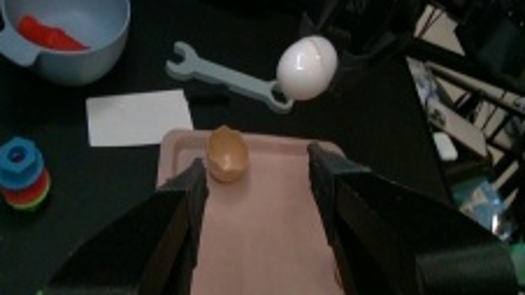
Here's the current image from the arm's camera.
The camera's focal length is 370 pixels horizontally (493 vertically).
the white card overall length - 10 centimetres
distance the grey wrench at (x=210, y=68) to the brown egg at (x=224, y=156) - 12 centimetres
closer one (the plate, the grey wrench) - The plate
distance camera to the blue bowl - 40 centimetres
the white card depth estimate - 38 centimetres
